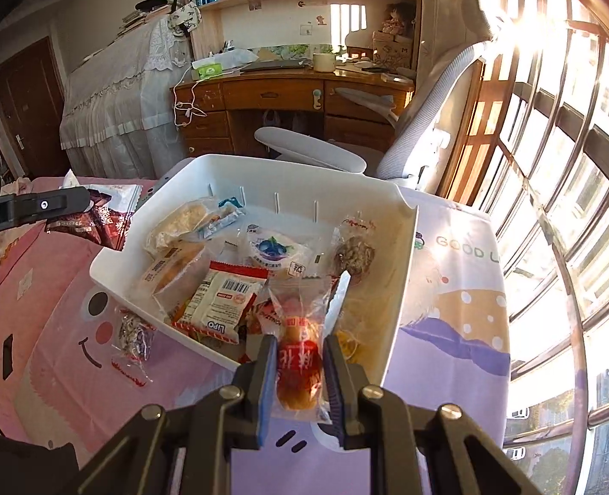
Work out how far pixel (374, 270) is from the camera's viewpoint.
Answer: 294 mm
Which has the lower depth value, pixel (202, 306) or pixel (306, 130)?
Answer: pixel (202, 306)
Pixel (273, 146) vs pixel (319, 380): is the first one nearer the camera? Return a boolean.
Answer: false
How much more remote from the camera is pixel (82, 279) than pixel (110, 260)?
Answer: 75 mm
